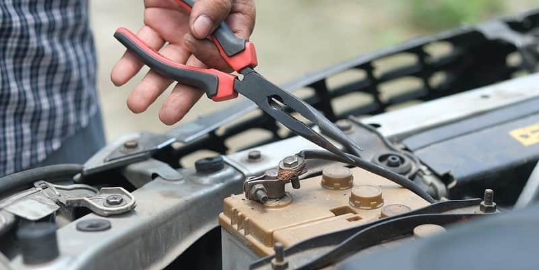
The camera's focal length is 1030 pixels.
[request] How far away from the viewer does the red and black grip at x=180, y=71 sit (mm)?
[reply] About 819 millimeters.
